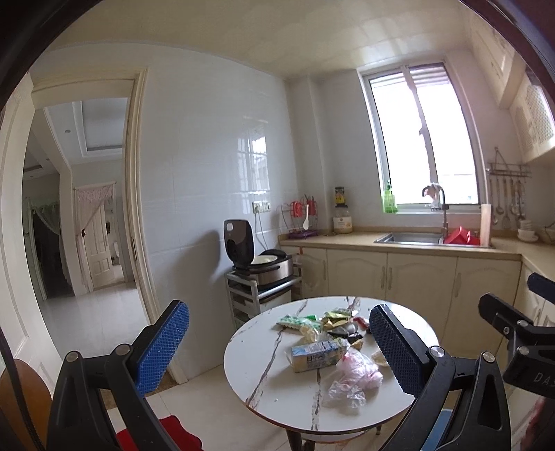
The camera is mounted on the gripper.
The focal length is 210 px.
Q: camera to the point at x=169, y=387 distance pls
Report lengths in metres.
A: 1.06 m.
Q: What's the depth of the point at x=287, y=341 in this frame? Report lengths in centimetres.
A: 56 cm.
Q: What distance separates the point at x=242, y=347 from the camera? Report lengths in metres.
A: 0.55 m.
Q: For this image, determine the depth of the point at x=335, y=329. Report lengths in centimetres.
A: 56 cm.
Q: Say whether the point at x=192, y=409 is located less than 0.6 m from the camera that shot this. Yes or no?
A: No.
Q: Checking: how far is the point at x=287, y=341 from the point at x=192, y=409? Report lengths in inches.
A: 35 in.
